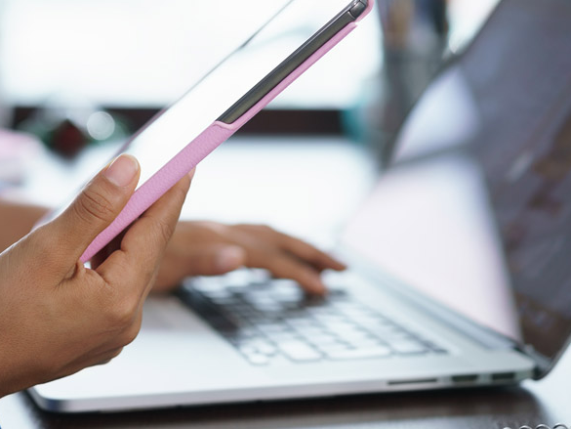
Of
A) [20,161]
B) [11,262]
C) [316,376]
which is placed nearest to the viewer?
[11,262]

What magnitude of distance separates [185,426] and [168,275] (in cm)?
24

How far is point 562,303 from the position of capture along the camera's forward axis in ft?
2.22

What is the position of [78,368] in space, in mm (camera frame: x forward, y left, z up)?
(561, 113, -84)

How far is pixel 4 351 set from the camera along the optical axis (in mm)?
506

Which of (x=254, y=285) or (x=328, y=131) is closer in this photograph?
(x=254, y=285)

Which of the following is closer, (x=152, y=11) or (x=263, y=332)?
(x=263, y=332)

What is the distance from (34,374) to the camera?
525 mm

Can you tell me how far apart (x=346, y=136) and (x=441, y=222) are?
83cm

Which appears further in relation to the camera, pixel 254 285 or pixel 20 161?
pixel 20 161

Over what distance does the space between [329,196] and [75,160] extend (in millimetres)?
360

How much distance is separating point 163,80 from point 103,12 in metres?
0.16

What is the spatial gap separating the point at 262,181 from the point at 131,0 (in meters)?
0.63

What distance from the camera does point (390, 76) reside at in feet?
4.72

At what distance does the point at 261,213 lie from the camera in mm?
1122

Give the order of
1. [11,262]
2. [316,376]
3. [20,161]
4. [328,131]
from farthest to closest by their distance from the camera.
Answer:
[328,131] → [20,161] → [316,376] → [11,262]

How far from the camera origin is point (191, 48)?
1.81 metres

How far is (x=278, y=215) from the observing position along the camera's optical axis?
1109 millimetres

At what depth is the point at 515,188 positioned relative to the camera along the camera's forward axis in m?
0.78

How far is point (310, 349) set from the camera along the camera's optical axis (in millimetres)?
689

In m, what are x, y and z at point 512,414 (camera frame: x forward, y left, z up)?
(0.63, -0.13, -0.12)

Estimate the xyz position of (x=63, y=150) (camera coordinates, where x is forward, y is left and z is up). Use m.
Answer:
(1.39, 0.30, 0.09)

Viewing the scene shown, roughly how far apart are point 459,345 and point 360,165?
725 mm
